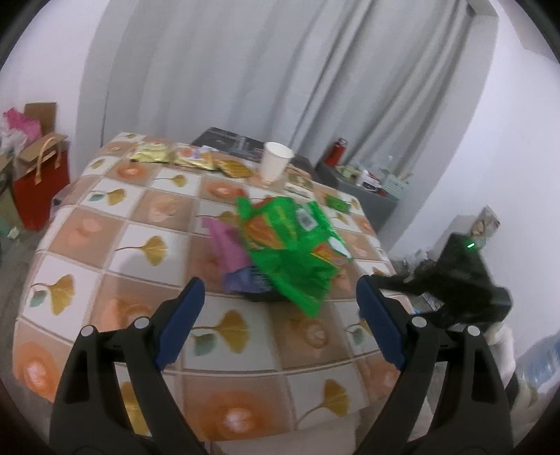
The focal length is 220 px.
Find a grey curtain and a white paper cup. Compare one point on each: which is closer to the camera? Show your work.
Grey curtain: pixel (245, 70), depth ≈ 94.7 cm
White paper cup: pixel (275, 165), depth ≈ 51.2 cm
Compare the depths: 51.2 < 94.7
Closer to the camera: white paper cup
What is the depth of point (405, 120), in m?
1.255
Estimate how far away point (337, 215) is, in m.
0.560
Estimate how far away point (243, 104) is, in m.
1.056
